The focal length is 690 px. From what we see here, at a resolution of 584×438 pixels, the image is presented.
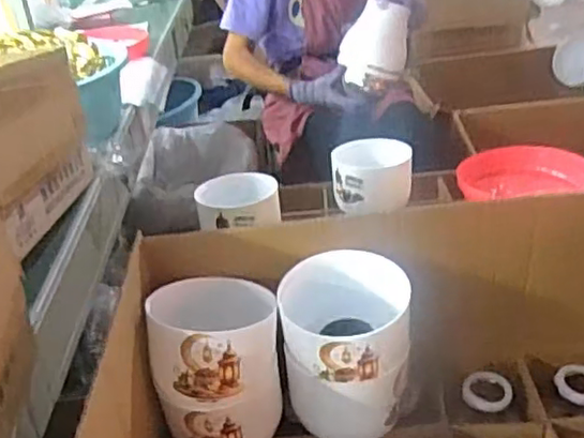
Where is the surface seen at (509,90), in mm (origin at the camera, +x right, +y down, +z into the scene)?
(597, -350, 1949)

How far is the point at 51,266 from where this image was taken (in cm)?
84.2

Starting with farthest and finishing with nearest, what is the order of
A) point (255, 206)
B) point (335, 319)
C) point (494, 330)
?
point (255, 206) > point (494, 330) > point (335, 319)

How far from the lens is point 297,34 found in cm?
155.8

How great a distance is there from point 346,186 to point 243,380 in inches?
21.21

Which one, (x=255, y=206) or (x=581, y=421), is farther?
(x=255, y=206)

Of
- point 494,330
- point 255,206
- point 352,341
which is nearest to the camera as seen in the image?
point 352,341

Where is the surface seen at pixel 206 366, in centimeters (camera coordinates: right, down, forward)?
(-8.2, 14.1, 64.2)

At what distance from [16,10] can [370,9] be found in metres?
0.799

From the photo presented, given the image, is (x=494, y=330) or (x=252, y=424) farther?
(x=494, y=330)

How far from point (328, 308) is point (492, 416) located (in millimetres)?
249

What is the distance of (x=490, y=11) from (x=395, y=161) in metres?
1.497

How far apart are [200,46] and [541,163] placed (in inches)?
61.30

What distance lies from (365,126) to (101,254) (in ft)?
2.213

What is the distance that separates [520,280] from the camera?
2.637 feet

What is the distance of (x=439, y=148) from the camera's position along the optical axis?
1.549 metres

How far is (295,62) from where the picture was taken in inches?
62.26

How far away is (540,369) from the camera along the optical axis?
837 millimetres

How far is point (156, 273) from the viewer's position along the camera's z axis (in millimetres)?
724

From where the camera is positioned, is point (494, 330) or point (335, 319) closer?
point (335, 319)

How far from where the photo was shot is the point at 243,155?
5.169 feet

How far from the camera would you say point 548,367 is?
2.750 feet

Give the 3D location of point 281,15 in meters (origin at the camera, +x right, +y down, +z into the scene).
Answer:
(-0.025, -0.440, 1.531)
